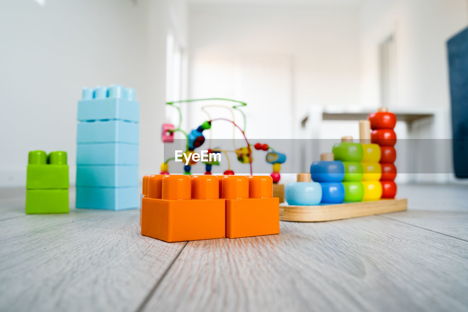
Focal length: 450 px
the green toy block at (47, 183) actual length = 8.7 cm
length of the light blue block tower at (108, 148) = 19.1 cm
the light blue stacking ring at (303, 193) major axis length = 4.9 cm
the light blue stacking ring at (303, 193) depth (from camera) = 59.0 cm
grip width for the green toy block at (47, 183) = 6.0 cm
